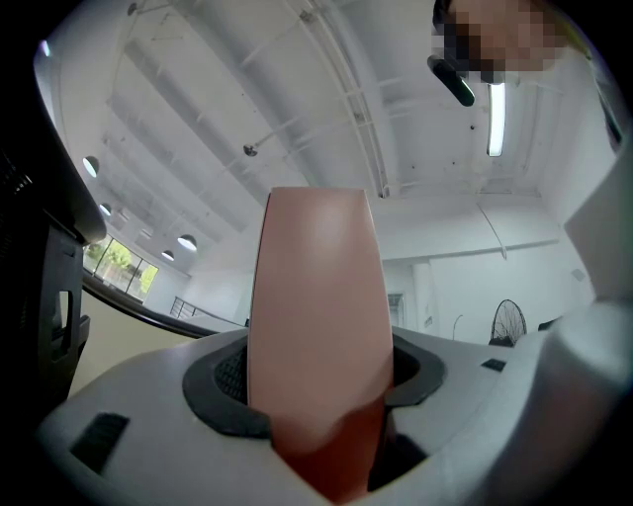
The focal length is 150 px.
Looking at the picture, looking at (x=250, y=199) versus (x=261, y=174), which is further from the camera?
(x=250, y=199)

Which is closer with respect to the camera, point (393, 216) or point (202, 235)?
point (393, 216)

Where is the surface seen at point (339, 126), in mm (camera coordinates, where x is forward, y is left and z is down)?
(1723, -318, -1779)

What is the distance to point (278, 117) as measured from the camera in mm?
1786

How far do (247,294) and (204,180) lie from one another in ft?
9.635

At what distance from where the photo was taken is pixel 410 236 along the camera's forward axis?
1.815 meters

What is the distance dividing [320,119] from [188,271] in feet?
22.157

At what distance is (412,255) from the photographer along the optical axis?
5.492 ft

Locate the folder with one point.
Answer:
(316, 317)

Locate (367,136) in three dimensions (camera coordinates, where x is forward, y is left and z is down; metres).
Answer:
(1.635, -0.668, -1.547)

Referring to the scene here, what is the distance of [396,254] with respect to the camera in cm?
179.1

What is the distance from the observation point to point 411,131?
4.868ft

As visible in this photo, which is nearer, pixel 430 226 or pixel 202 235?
pixel 430 226

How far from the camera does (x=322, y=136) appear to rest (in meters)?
1.951

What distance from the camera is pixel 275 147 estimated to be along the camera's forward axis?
220.4 centimetres

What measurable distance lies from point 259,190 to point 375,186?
244.2 cm

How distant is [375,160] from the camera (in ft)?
6.170

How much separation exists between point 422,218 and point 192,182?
16.275 ft
